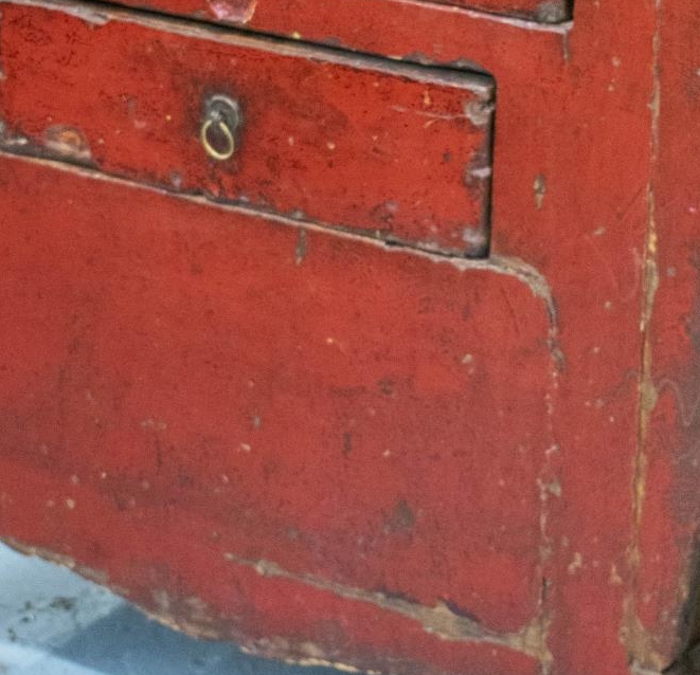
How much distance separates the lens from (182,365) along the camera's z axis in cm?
243

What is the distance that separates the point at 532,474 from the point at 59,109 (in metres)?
0.57

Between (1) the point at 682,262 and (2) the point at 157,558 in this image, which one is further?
(2) the point at 157,558

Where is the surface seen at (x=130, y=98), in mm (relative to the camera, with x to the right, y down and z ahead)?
(-205, -223, 2334)

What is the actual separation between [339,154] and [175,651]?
81 centimetres

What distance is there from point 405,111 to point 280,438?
383 mm

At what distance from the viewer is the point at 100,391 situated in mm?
2503

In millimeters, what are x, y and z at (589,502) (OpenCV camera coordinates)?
(216, 148, 2263)

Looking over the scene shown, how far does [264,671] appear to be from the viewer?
9.15 ft

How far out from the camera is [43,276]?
249 centimetres

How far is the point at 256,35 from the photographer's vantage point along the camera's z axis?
225cm

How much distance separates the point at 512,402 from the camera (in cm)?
225

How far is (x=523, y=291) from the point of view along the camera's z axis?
2.20m

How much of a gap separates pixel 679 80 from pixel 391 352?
0.40 meters

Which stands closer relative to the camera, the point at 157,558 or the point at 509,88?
the point at 509,88

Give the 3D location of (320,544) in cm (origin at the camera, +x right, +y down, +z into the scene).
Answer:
(-3, 20, 242)

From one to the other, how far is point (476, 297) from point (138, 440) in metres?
0.45

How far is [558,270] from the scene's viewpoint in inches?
85.9

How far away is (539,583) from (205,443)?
14.3 inches

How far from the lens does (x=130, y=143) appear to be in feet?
7.72
